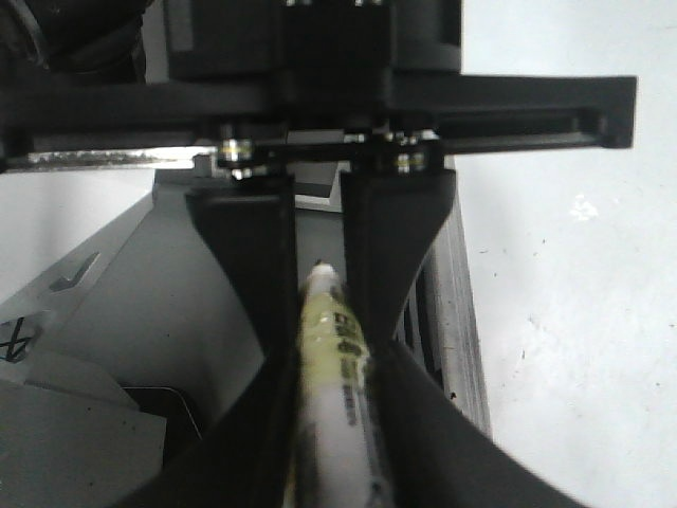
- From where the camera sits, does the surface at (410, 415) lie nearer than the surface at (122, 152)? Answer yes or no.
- Yes.
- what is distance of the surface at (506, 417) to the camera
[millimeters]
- Close to 240 mm.
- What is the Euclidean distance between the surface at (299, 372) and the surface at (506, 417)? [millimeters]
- Roughly 173 mm.
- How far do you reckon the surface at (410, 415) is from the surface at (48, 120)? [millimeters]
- Around 97 mm, point to point.
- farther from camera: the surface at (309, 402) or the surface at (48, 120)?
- the surface at (48, 120)
